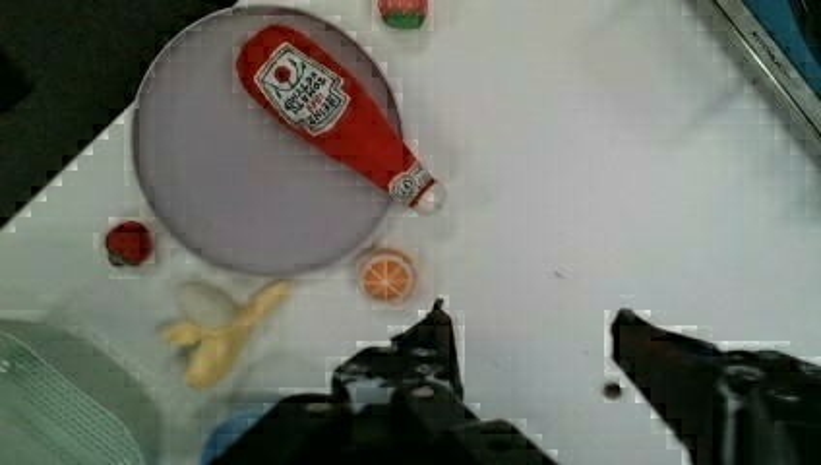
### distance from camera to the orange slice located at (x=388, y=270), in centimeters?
54.6 centimeters, roughly.

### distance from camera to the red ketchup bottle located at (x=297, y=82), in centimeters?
48.6 centimeters, roughly.

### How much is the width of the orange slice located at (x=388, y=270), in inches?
Probably around 2.0 inches.

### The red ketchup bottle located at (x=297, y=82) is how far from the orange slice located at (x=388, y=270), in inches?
roughly 7.2 inches

